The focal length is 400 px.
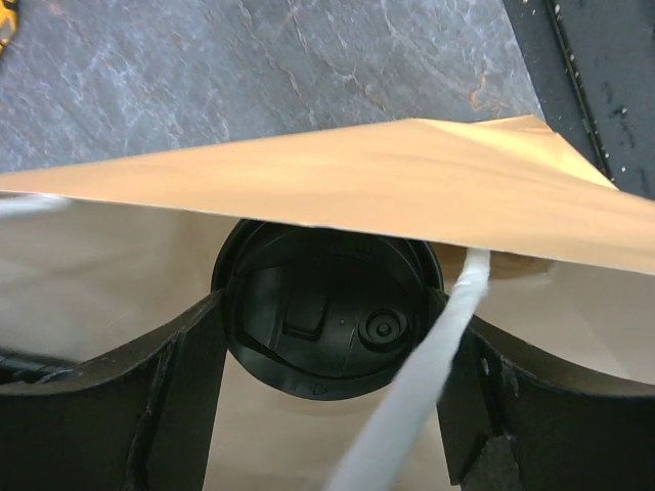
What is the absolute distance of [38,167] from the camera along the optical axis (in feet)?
1.668

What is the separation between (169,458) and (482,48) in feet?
1.008

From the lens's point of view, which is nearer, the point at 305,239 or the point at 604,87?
the point at 305,239

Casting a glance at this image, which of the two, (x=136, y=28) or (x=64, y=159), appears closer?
(x=136, y=28)

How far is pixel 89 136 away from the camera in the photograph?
0.455 metres

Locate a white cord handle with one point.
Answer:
(430, 399)

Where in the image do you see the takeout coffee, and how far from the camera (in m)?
[328, 317], 0.134 m

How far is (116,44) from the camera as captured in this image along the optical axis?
0.393 meters

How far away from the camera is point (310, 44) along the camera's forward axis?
32.6 cm

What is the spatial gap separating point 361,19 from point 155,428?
1.025 ft

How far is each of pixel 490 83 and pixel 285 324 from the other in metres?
0.250

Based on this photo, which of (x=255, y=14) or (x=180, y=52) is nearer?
(x=255, y=14)

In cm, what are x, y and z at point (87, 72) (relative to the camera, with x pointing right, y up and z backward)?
(-26.0, 18.5, -42.0)

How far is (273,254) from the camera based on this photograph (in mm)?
132

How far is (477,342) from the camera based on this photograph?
0.098 m

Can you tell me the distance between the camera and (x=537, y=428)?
6.8cm

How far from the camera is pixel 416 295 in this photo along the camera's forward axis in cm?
13.3

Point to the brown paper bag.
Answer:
[409,184]

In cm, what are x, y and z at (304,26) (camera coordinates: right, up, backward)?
(-2.3, 17.9, -32.2)

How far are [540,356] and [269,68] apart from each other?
331mm
